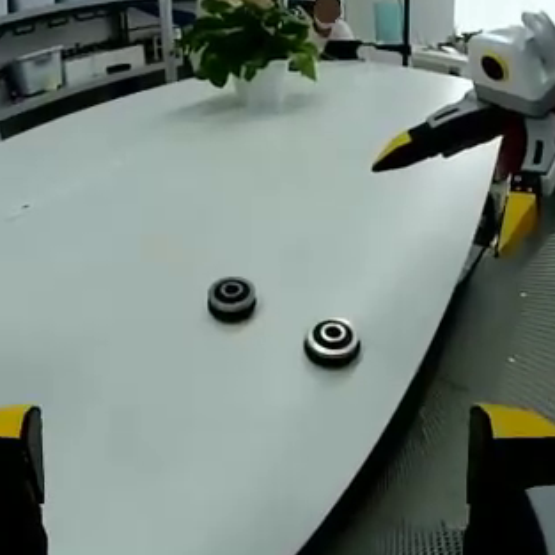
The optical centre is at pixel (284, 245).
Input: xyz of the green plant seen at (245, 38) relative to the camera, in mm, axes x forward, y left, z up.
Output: (812, 60, 490)
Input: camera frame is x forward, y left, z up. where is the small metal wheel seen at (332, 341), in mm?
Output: (278, -47, -77)
